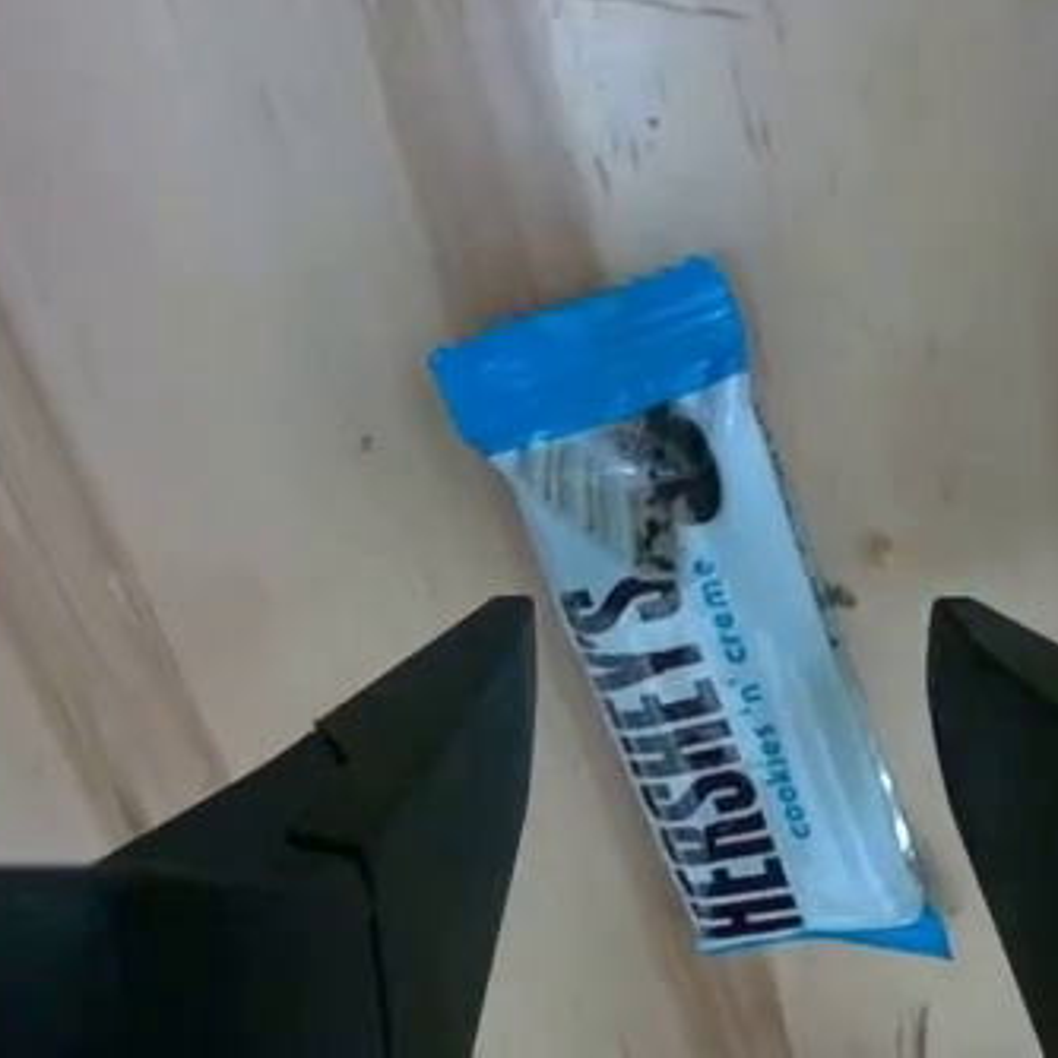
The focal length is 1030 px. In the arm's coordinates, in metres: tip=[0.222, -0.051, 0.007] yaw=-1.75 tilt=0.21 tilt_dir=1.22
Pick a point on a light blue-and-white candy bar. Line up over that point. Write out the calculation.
Light blue-and-white candy bar: pixel (704, 688)
Where the gripper would land: (765, 629)
Gap right in the picture ≈ -0.007 m
Gap up in the picture ≈ -0.007 m
Picture right, in the arm's axes = (cos(yaw), sin(yaw)) = (cos(-1.75), sin(-1.75)) = (-0.178, -0.984)
Picture up, in the arm's axes = (-sin(yaw), cos(yaw)) = (0.984, -0.178)
Move = gap right * picture right + gap up * picture up = -0.007 * (-0.178, -0.984) + (-0.007) * (0.984, -0.178) = (-0.006, 0.008) m
Target = tip + move = (0.222, -0.051) + (-0.006, 0.008) = (0.216, -0.043) m
Length of the move = sqrt((-0.006)^2 + 0.008^2) = 0.010 m
Lined up to begin with (within 0.02 m)? 0.010 < 0.02, so yes
